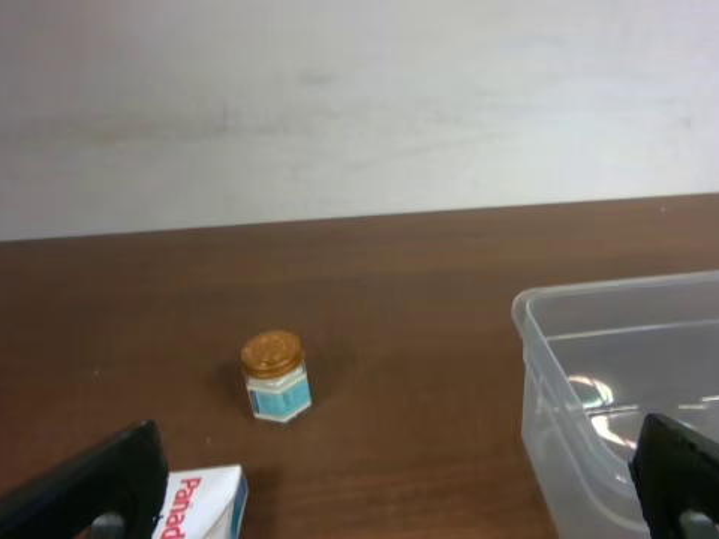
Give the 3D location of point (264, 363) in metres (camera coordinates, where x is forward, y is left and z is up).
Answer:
(0.310, 0.059, -0.058)

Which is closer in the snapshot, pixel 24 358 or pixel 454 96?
pixel 24 358

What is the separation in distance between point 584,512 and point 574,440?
0.140 feet

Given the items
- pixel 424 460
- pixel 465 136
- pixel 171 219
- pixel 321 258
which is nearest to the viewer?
pixel 424 460

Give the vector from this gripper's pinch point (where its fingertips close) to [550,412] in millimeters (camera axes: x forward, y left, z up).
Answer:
(112, -76, -29)

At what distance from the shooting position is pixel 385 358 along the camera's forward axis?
0.38 m

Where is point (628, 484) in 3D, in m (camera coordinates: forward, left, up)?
(0.163, -0.095, -0.076)

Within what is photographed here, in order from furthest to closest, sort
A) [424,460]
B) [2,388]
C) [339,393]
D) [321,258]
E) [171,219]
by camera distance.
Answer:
[171,219]
[321,258]
[2,388]
[339,393]
[424,460]

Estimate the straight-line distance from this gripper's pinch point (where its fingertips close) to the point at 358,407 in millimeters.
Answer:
249

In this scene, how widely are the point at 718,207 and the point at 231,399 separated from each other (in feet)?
2.01

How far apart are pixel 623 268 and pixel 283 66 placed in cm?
42.3

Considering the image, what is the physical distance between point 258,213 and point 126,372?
0.935ft

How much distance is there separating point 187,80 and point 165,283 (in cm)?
22.8

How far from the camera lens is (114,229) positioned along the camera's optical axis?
2.100 feet

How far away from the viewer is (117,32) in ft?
1.75

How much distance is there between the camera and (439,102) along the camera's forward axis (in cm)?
56.4

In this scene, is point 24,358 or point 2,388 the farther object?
point 24,358

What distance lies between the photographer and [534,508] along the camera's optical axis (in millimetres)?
258

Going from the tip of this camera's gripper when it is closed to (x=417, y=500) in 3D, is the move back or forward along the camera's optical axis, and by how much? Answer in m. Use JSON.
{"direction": "forward", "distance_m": 0.175}

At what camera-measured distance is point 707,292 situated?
26.6cm

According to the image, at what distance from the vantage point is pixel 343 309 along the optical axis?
44.5 centimetres

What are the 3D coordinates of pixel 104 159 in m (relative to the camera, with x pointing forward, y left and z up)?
(0.598, 0.298, 0.129)

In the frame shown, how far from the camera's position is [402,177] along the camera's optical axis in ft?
1.99

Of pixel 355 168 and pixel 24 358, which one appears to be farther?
pixel 355 168

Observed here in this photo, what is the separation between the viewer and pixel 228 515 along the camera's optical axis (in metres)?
0.24

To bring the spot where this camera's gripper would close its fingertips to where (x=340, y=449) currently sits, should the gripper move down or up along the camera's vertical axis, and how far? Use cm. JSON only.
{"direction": "down", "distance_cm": 7.9}

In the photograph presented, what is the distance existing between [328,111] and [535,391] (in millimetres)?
428
